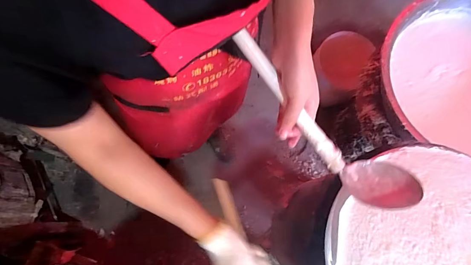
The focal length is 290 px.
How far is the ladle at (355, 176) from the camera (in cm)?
38.3
